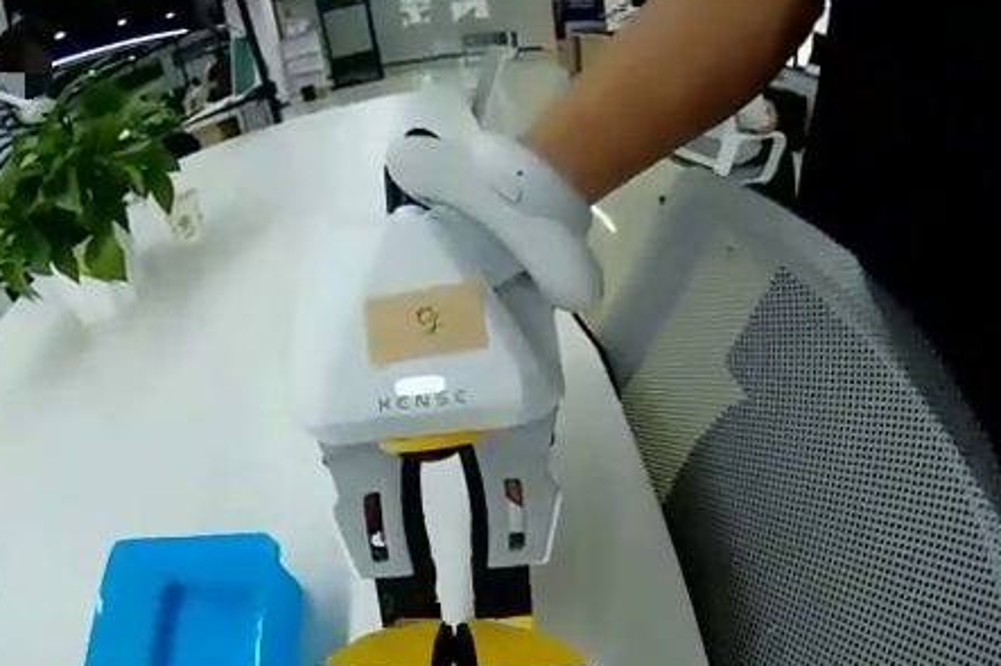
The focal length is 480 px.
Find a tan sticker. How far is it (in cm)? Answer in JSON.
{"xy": [423, 323], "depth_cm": 9.9}
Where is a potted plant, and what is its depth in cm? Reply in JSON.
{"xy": [96, 154], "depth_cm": 39.8}
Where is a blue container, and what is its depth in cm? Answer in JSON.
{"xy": [193, 662], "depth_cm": 22.7}
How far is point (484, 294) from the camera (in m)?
0.10
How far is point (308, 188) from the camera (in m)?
0.76
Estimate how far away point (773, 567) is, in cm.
21.2
